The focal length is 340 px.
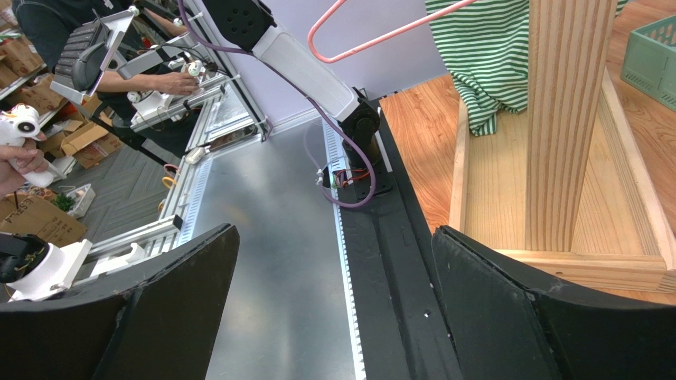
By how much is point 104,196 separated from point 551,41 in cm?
358.1

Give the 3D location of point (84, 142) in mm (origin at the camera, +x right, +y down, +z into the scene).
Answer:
(-2661, -491, 3598)

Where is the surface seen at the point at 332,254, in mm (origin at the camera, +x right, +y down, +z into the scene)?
(-2, 112, 585)

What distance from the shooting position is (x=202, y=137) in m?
1.107

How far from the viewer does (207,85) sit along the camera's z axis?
1.344m

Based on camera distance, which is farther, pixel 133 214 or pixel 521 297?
pixel 133 214

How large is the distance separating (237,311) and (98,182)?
3.499 meters

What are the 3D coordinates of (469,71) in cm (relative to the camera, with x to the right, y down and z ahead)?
(26.7, -23.0, 66.4)

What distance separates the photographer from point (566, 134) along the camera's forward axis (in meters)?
0.287

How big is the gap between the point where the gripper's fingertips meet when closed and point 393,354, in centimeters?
35.7

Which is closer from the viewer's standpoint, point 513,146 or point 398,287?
point 398,287

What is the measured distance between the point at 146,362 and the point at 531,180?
0.354 metres

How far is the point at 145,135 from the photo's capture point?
1.429 metres

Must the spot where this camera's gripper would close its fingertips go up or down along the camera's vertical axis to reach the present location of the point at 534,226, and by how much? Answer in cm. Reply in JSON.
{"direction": "down", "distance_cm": 2.5}

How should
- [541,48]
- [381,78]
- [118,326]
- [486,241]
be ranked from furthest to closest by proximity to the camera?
[381,78]
[486,241]
[541,48]
[118,326]

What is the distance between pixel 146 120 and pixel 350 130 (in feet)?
3.571

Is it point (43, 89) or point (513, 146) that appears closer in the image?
point (513, 146)

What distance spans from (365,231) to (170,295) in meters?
0.513

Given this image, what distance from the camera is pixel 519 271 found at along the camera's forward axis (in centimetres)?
8.8

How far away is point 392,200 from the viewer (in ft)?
2.036

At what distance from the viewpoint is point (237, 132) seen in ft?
3.336

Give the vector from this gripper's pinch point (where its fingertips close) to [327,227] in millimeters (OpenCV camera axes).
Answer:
(-10, 54, 483)

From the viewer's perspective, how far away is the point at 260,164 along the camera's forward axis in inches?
34.20

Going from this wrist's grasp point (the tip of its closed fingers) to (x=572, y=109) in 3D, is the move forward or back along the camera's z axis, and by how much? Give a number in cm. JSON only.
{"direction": "forward", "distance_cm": 12.1}

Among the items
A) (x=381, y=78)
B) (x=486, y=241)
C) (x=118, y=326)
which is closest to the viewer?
(x=118, y=326)

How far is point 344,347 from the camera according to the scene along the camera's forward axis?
468 millimetres

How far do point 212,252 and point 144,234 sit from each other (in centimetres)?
79.3
